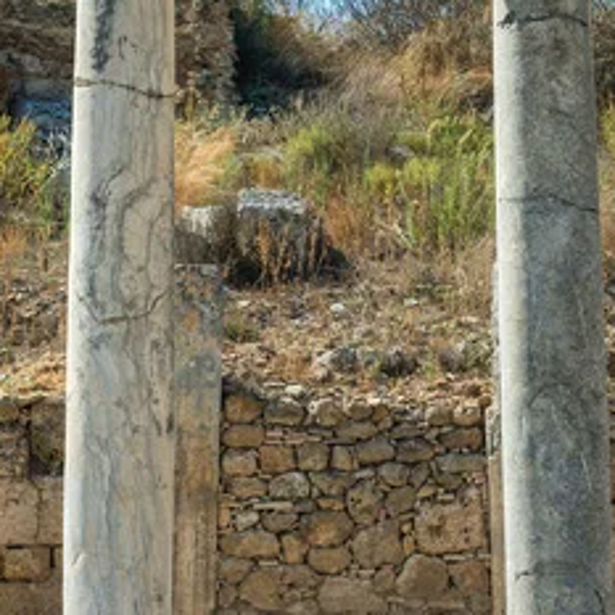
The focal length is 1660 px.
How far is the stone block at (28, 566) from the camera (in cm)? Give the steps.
Edge pixels: (3, 564), (53, 564)
Real span ≈ 33.4 cm
Span in the image = 53 - 3 = 50 px
Distance = focal length × real span / span in the image = 1660 × 33.4 / 50 = 1108.9 cm
